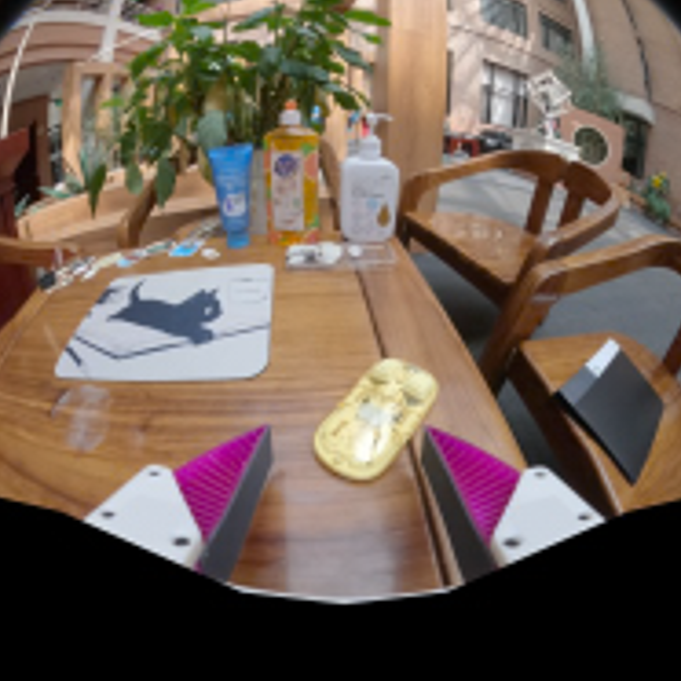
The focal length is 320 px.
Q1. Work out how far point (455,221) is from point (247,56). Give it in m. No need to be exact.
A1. 0.94

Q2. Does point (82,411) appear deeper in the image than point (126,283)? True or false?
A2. false

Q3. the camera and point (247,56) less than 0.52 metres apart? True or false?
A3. false

